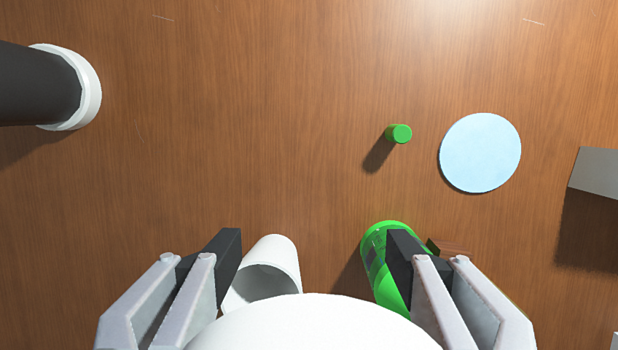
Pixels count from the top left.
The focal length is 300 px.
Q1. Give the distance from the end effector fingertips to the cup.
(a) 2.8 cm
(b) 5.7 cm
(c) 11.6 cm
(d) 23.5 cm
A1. d

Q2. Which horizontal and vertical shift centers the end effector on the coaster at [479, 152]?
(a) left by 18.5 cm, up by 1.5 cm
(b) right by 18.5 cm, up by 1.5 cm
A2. b

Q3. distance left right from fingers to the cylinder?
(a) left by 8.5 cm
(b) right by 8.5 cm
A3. b

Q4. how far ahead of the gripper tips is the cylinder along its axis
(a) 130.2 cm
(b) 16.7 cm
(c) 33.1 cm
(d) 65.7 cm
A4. b

